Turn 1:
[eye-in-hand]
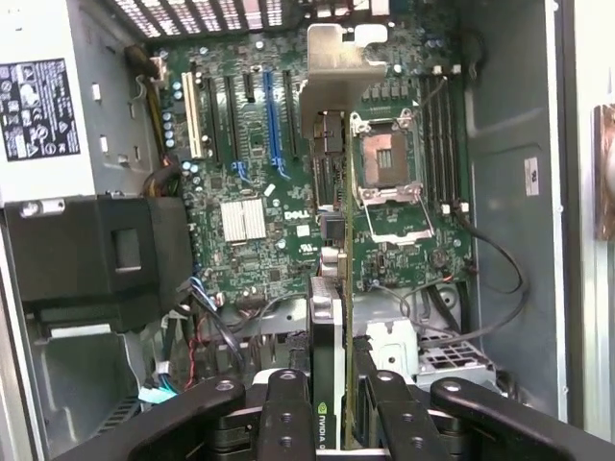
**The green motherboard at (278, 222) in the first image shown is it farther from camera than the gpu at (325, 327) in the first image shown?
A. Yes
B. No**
A.

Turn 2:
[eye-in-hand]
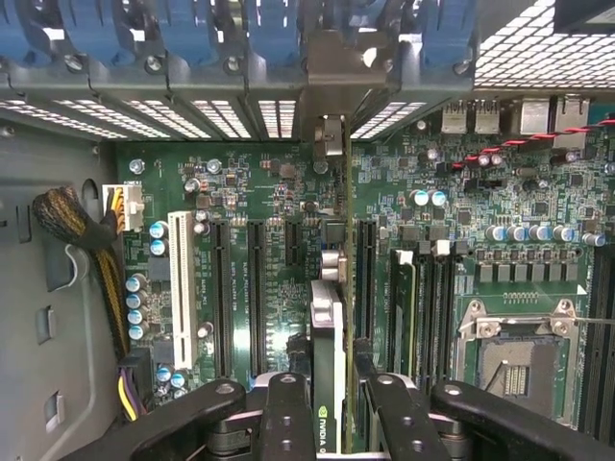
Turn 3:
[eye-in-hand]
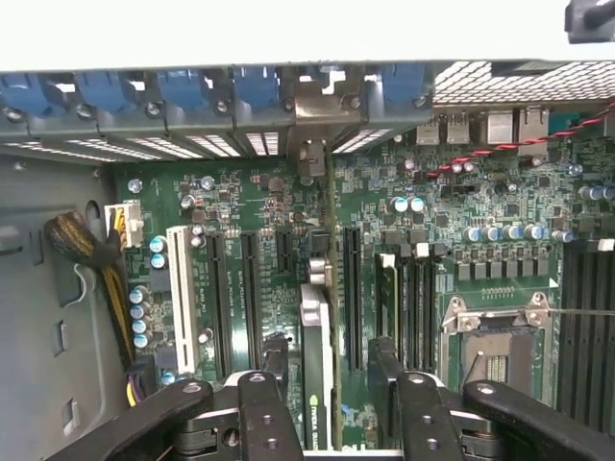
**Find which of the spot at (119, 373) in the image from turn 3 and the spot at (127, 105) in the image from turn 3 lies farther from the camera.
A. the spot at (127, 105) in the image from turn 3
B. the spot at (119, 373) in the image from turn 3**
B.

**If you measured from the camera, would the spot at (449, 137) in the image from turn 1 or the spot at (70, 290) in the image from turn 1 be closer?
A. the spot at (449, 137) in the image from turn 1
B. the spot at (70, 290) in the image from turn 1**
B.

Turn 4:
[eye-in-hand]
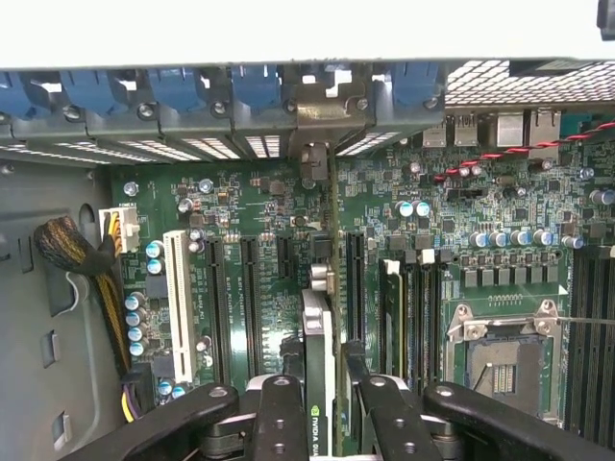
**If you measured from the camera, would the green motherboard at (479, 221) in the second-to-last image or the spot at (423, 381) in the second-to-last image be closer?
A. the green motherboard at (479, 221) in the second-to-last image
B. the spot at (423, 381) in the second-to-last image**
B.

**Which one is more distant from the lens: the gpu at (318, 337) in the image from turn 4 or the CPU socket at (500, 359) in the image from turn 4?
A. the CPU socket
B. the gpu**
A.

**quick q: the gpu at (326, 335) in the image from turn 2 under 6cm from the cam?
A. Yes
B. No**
B.

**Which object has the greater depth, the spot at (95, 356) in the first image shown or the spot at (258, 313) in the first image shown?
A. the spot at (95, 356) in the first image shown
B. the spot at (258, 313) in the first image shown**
B.

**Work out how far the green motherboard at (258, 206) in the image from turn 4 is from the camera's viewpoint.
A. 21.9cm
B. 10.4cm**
A.

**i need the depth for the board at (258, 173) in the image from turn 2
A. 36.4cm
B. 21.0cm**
B.

